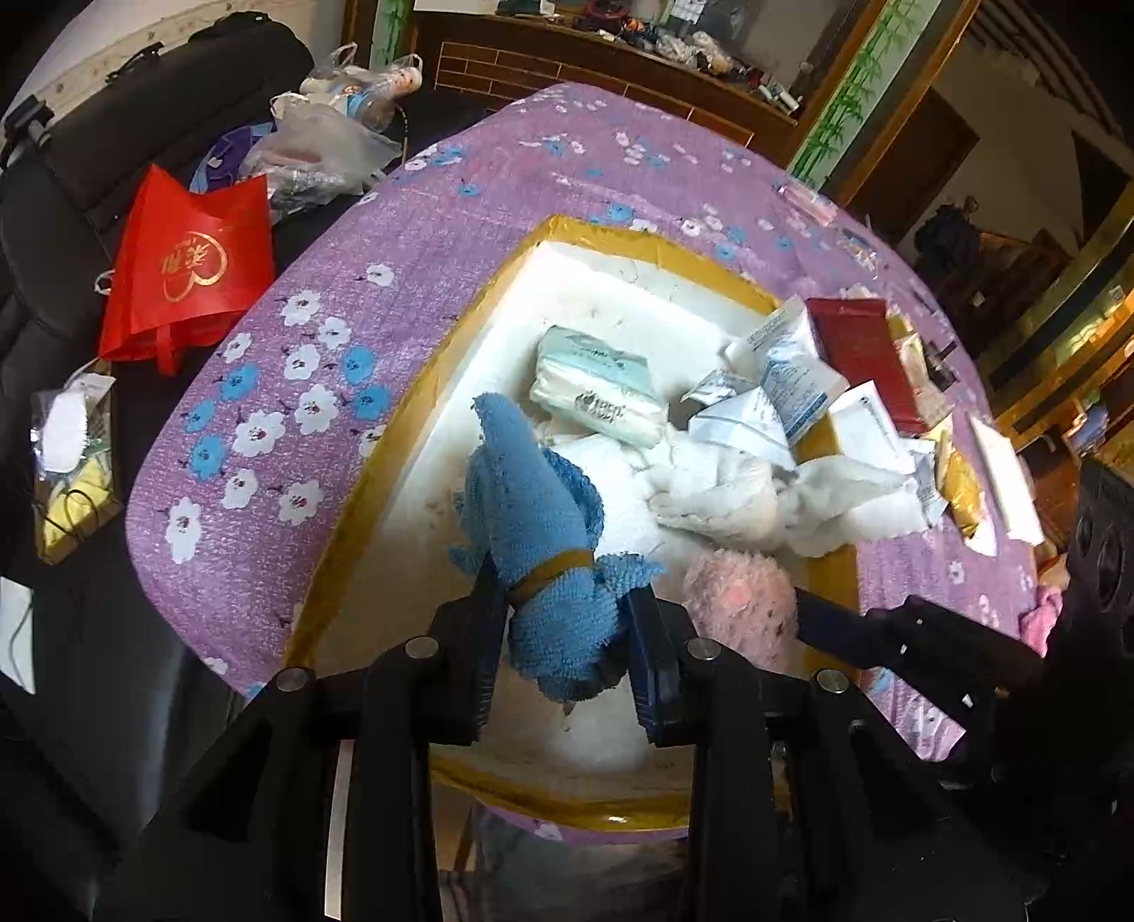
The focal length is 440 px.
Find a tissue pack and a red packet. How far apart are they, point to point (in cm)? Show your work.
Tissue pack: at (603, 384), depth ~ 15.6 cm
Red packet: at (865, 355), depth ~ 28.5 cm
Gap across the image ~ 24.0 cm
Depth gap = 28.5 - 15.6 = 12.9 cm
Total distance = sqrt(gap across the image**2 + depth gap**2) = sqrt(24.0**2 + 12.9**2) = 27.2 cm
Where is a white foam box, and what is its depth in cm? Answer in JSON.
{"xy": [490, 334], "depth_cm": 21.4}
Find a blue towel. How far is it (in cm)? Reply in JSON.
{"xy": [539, 511], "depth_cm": 10.3}
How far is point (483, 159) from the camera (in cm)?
30.5
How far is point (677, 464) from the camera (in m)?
0.169
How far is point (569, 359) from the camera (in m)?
0.158
